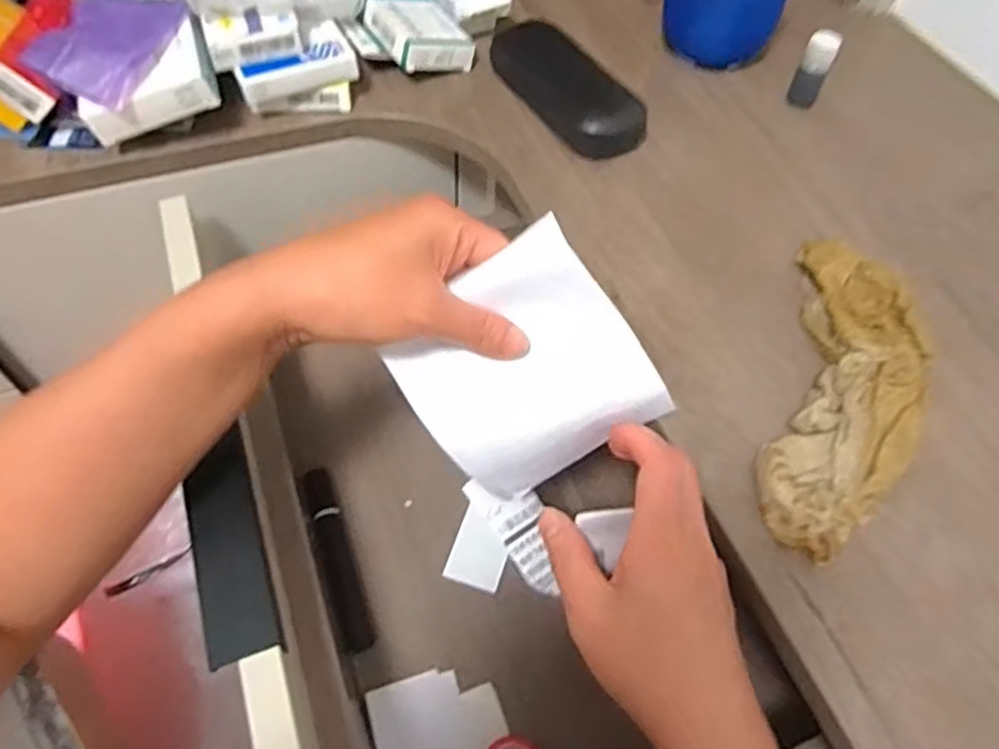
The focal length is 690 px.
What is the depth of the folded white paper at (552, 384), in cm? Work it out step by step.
Edges: (457, 276), (582, 458)
Physical span parallel to the image plane ≈ 10.9 cm
Span in pixels = sqrt((582 - 457)^2 + (458 - 276)^2) = 221 px
Depth = focal length * physical span / span in pixels = 690 * 10.9 / 221 = 34.0 cm
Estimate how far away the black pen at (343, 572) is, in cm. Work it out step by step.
Edges: (311, 470), (361, 652)
Physical span parallel to the image plane ≈ 12.9 cm
Span in pixels = sqrt((361 - 311)^2 + (652 - 470)^2) = 189 px
Depth = focal length * physical span / span in pixels = 690 * 12.9 / 189 = 47.1 cm
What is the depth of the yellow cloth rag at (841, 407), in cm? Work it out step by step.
Edges: (875, 260), (815, 562)
Physical span parallel to the image plane ≈ 16.4 cm
Span in pixels = sqrt((875 - 815)^2 + (562 - 260)^2) = 308 px
Depth = focal length * physical span / span in pixels = 690 * 16.4 / 308 = 36.7 cm
